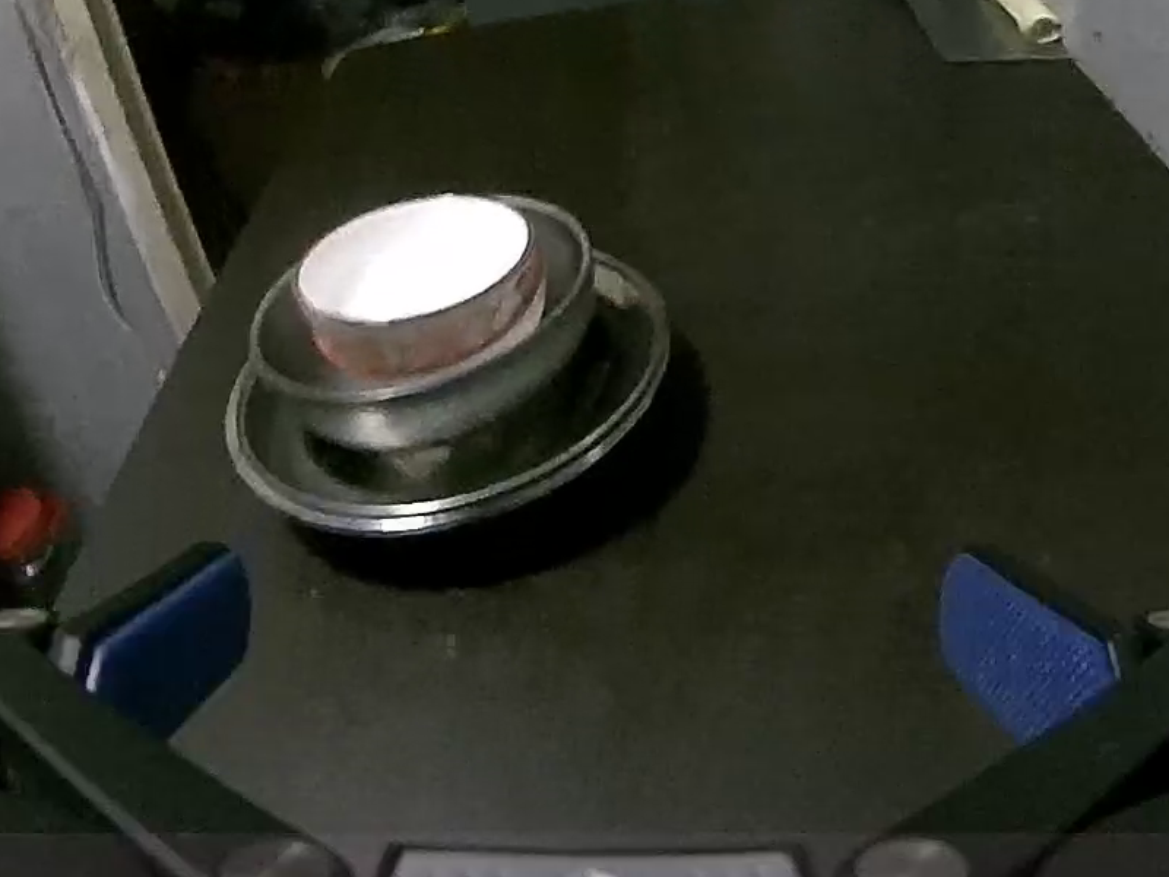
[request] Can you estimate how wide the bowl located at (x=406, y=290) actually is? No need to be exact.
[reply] 8 centimetres
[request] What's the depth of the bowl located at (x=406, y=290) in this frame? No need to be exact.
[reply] 35 centimetres
